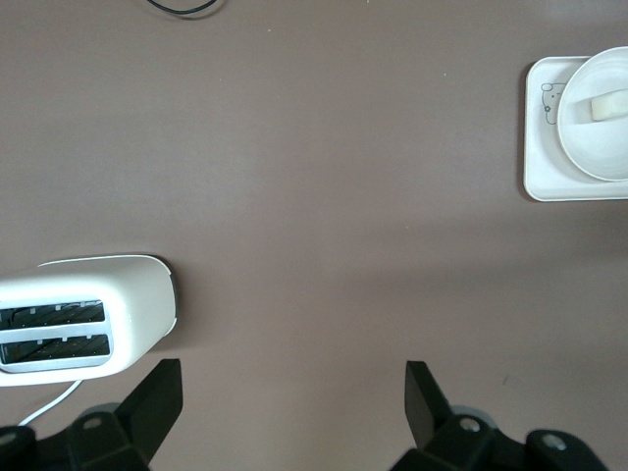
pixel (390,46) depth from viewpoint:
57.4cm
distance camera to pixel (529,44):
58.2cm
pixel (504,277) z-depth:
61.9cm
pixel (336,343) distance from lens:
62.1cm
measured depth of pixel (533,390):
64.2cm
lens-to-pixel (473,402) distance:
64.1cm
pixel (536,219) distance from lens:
61.1cm
